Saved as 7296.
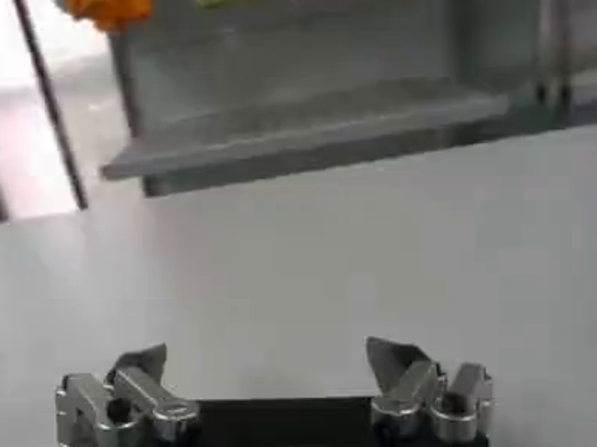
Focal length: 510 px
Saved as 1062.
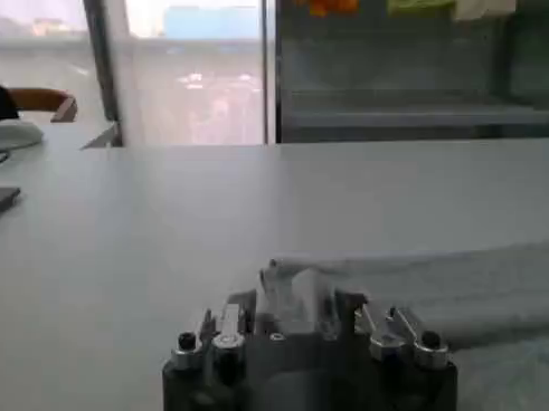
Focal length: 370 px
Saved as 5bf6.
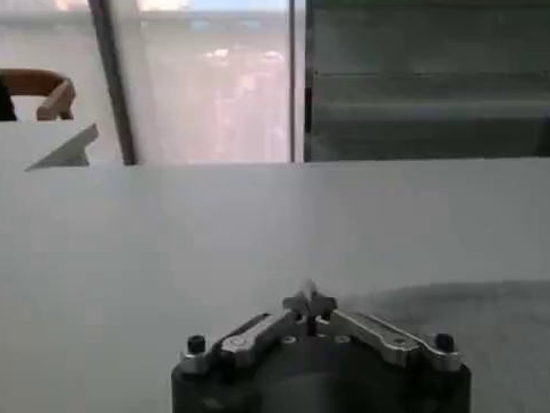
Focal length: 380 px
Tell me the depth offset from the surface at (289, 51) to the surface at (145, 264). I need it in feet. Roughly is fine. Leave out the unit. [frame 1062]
-4

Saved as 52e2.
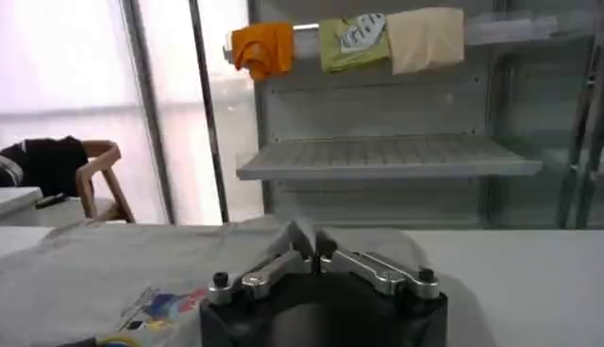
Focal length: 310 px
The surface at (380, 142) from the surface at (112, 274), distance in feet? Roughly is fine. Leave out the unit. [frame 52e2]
3

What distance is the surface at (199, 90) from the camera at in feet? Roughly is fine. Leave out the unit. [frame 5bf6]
5

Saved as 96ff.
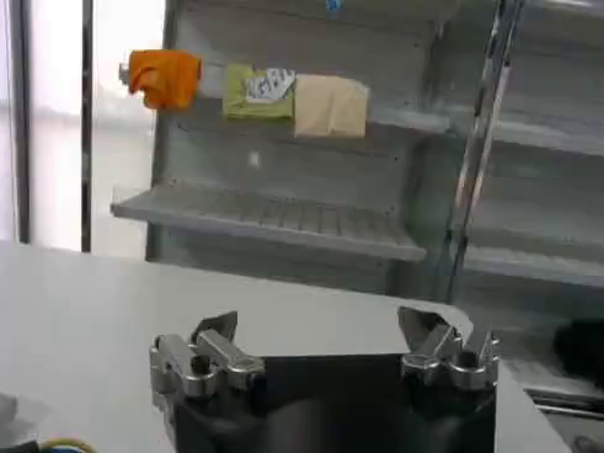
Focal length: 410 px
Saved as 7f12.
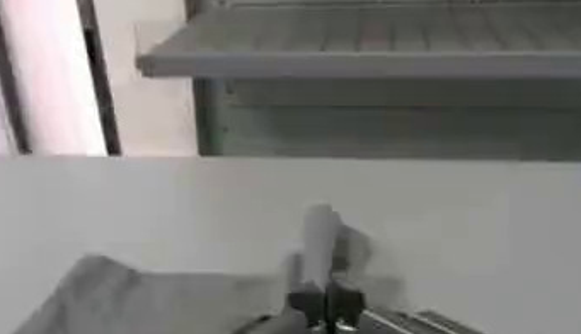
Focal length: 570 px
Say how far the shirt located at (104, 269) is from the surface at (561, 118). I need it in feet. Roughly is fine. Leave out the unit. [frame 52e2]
3

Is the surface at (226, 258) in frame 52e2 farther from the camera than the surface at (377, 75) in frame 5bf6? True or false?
false

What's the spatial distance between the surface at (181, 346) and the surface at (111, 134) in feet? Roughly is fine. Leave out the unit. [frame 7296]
4

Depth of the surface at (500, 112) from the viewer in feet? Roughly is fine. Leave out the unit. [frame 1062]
4

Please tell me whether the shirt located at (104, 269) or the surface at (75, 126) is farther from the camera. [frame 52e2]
surface at (75, 126)

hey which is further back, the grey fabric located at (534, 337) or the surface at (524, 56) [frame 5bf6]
surface at (524, 56)

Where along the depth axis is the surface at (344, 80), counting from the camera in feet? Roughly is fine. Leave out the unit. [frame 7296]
5

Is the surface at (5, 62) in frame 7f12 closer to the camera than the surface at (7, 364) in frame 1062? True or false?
false

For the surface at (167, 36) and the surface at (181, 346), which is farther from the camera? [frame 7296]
surface at (167, 36)

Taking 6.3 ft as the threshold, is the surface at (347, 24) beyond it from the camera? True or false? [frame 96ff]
false

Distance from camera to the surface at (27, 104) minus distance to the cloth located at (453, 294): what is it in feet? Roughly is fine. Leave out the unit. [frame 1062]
4

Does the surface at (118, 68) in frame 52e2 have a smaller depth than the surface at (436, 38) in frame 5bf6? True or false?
false

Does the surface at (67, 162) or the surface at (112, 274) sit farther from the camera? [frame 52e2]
surface at (67, 162)

